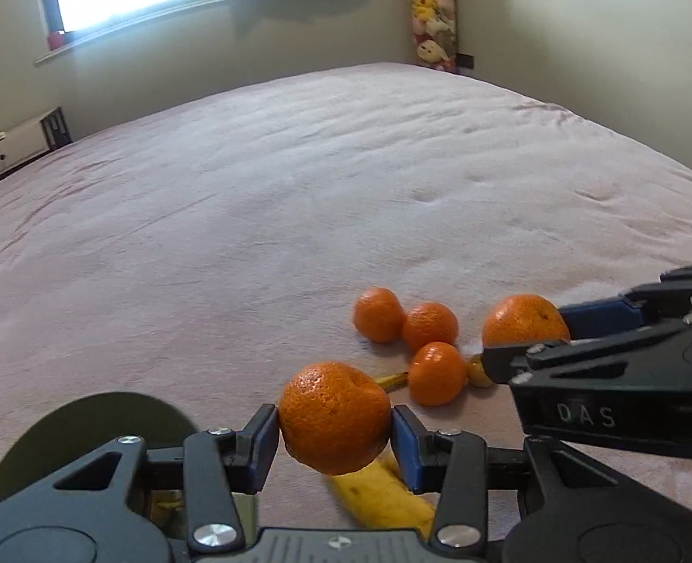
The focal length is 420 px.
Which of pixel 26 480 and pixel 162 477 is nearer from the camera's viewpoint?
pixel 162 477

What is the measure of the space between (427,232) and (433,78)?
0.97 m

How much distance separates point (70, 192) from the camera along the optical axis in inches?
31.84

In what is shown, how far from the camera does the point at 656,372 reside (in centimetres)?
8.1

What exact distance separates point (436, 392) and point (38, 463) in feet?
0.99

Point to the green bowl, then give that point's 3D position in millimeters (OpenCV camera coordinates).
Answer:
[113,418], at (-158, 90, 240)

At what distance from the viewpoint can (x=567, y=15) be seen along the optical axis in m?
1.40

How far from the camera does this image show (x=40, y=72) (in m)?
1.50

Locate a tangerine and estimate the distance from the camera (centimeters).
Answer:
[334, 418], 13.3 centimeters

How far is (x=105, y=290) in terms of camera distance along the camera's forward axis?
471mm

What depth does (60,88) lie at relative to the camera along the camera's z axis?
1.59 metres

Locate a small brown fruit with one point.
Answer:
(476, 371)

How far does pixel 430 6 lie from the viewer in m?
1.96

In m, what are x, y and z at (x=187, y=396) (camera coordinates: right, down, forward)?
(-0.136, 0.097, 0.328)

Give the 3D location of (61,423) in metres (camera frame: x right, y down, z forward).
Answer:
(-0.201, 0.096, 0.230)

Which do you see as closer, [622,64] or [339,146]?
[339,146]

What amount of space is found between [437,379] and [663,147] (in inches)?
65.52

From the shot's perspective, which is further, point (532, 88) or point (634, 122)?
point (532, 88)

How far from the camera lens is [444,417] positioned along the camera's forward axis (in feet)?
0.96

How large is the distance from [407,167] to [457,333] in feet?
1.23
